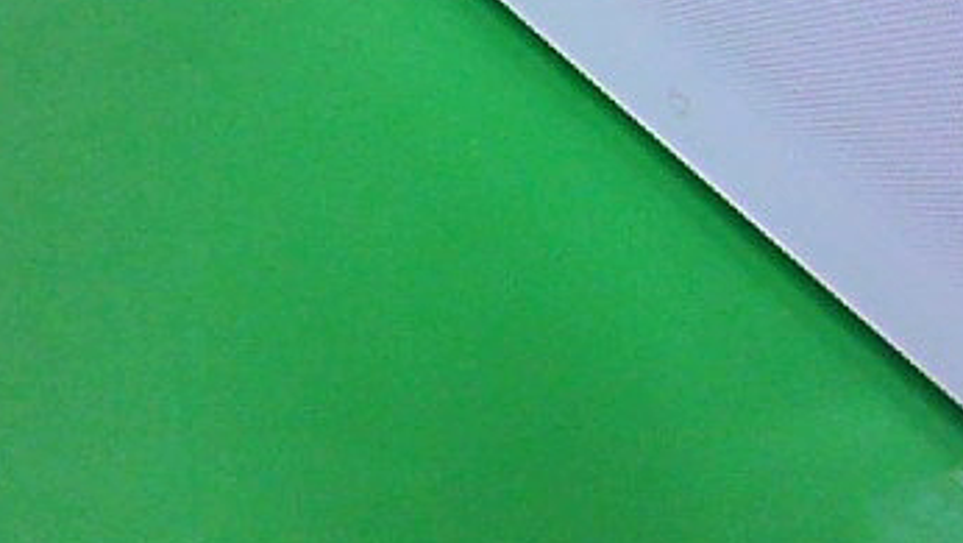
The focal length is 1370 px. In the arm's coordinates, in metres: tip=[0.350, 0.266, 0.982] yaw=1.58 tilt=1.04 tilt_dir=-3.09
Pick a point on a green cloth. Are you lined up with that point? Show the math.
Green cloth: pixel (413, 455)
Spot straight below the gripper: below the image
Offset right in the image ≈ -0.037 m
Offset up in the image ≈ 0.111 m
Image right, in the arm's axes = (cos(yaw), sin(yaw)) = (cos(1.58), sin(1.58)) = (-0.009, 1.000)
Image up, in the arm's axes = (-sin(yaw), cos(yaw)) = (-1.000, -0.009)
Move = offset right × image right + offset up × image up = -0.037 × (-0.009, 1.000) + 0.111 × (-1.000, -0.009) = (-0.111, -0.038) m
Goal = tip + move = (0.350, 0.266) + (-0.111, -0.038) = (0.239, 0.228) m
Length of the move = √((-0.111)² + (-0.038)²) = 0.117 m
Lined up (within 0.02 m)? 0.117 ≥ 0.02, so no
